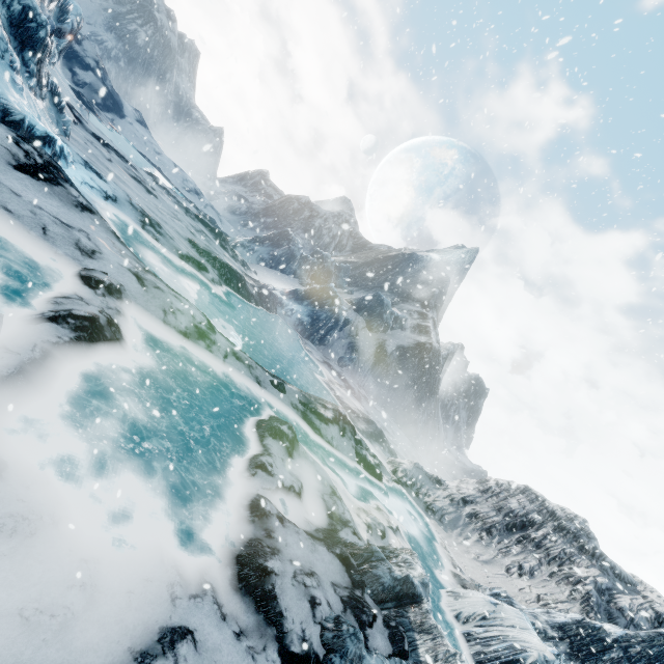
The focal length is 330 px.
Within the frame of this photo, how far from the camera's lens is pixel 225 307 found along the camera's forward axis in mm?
16359

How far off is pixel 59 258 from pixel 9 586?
250 inches

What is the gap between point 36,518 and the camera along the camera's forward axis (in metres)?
3.05

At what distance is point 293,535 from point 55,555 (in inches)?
131

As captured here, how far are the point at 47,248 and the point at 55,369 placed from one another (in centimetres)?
367

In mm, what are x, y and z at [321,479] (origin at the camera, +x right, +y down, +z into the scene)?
(-285, 3872, 8695)

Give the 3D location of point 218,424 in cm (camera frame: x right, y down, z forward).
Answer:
(-254, 207, 741)

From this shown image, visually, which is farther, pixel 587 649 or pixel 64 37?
pixel 64 37

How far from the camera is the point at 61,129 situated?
14328 millimetres

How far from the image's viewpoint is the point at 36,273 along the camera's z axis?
6160mm

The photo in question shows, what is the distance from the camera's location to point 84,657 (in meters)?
2.54

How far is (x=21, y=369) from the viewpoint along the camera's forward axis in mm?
4027

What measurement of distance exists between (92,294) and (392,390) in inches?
1344

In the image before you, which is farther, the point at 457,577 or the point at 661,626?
the point at 661,626

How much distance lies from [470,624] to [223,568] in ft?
26.9

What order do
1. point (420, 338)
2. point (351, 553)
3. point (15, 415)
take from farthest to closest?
point (420, 338) → point (351, 553) → point (15, 415)

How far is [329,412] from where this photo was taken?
13.1 m

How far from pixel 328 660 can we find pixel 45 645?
2.92 metres

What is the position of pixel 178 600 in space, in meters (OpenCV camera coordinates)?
(-1.57, 2.75, 3.40)

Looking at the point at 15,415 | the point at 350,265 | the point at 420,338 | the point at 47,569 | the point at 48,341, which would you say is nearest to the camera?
the point at 47,569

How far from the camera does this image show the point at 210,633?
3.33 meters

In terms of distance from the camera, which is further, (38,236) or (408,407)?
(408,407)

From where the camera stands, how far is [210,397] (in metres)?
8.00
